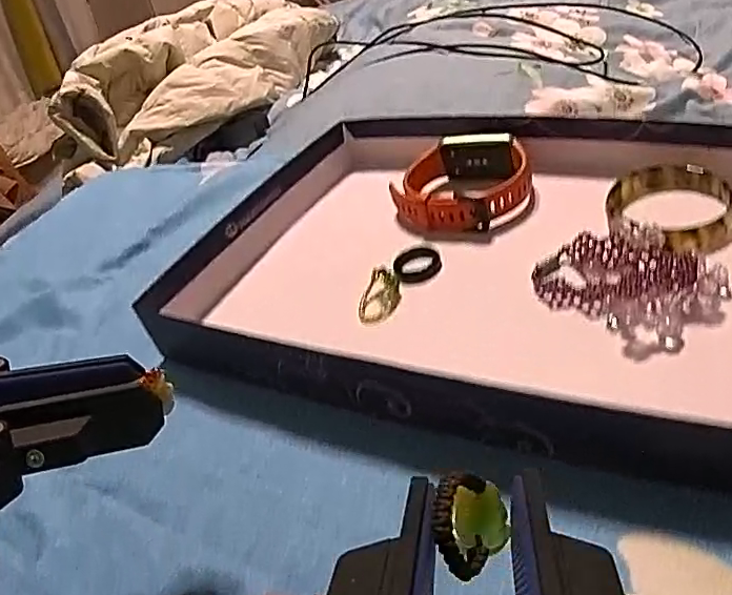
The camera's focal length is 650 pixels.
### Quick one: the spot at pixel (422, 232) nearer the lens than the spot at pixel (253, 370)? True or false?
False.

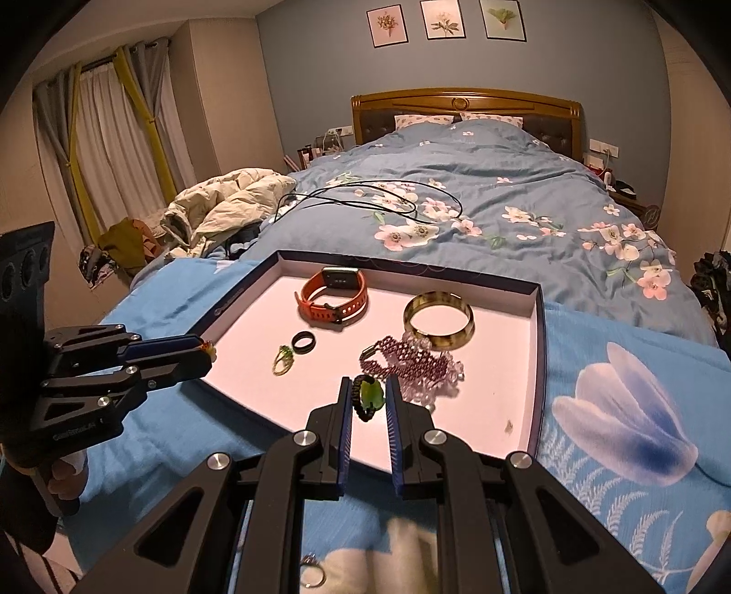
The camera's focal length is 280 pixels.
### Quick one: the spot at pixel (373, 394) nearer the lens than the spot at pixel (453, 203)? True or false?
True.

